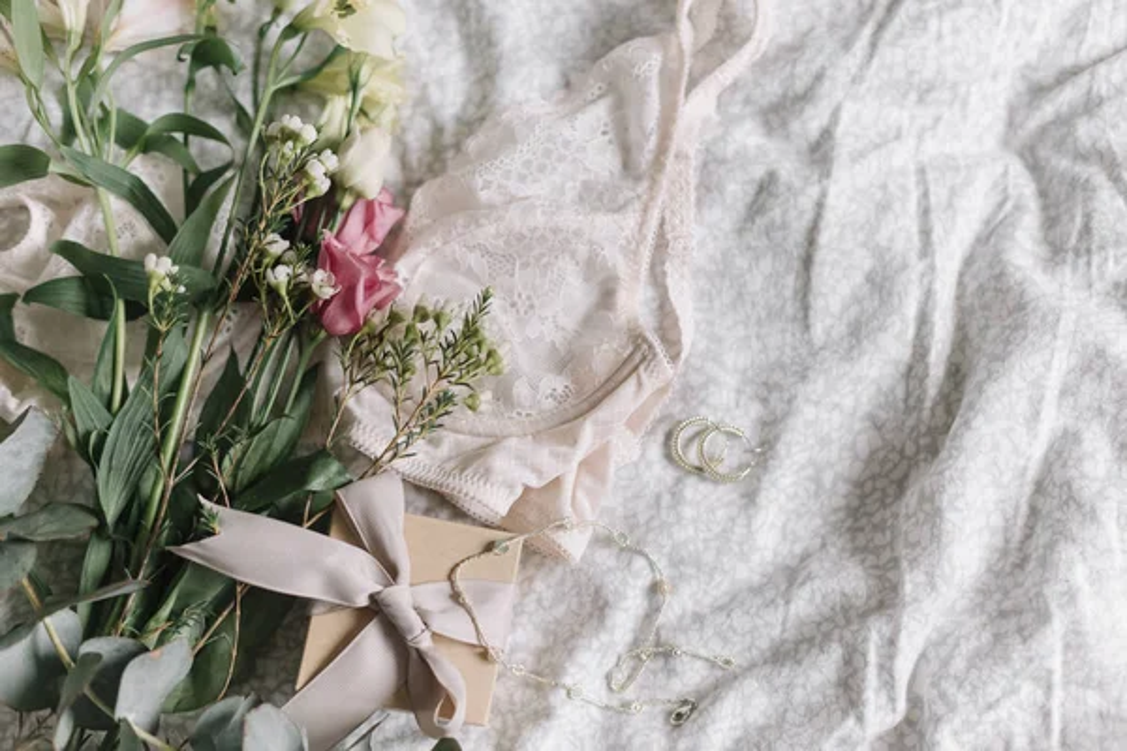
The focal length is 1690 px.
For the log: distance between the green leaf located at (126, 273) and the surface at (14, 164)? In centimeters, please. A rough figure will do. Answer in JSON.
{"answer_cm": 7}
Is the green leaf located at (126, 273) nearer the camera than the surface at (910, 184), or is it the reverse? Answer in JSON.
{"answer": "green leaf located at (126, 273)"}
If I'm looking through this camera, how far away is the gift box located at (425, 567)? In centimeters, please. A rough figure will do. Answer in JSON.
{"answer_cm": 80}
